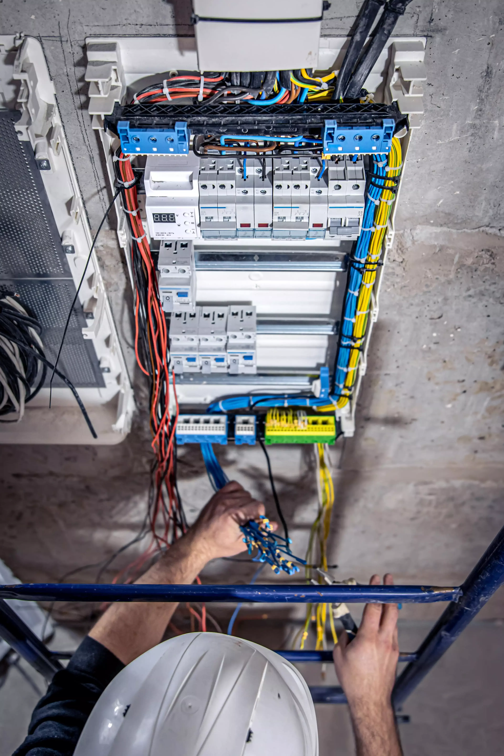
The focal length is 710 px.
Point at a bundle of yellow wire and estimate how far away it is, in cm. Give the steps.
Pixel: (370, 268)
Endpoints: (341, 407), (397, 139)
Span in pixels = √((397 − 341)² + (407 − 139)²) = 274 px
Physical span ≈ 29.2 cm
Depth = focal length × physical span / span in pixels = 710 × 29.2 / 274 = 75.7 cm
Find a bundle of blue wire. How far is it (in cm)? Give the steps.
Pixel: (357, 272)
Endpoints: (337, 392), (380, 154)
Span in pixels = √((380 − 337)² + (392 − 154)²) = 242 px
Physical span ≈ 26.1 cm
Depth = focal length × physical span / span in pixels = 710 × 26.1 / 242 = 76.6 cm
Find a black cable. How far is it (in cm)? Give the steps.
Pixel: (76, 295)
Endpoints: (49, 406), (119, 188)
Span in pixels = √((119 − 49)² + (406 − 188)²) = 229 px
Physical span ≈ 25.4 cm
Depth = focal length × physical span / span in pixels = 710 × 25.4 / 229 = 78.8 cm
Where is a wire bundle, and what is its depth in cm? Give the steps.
Pixel: (154, 370)
Endpoints: (127, 156), (169, 543)
Span in pixels = √((169 − 127)² + (543 − 156)²) = 389 px
Physical span ≈ 47.9 cm
Depth = focal length × physical span / span in pixels = 710 × 47.9 / 389 = 87.4 cm
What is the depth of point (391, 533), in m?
1.137
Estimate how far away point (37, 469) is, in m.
1.028
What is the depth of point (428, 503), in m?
1.081
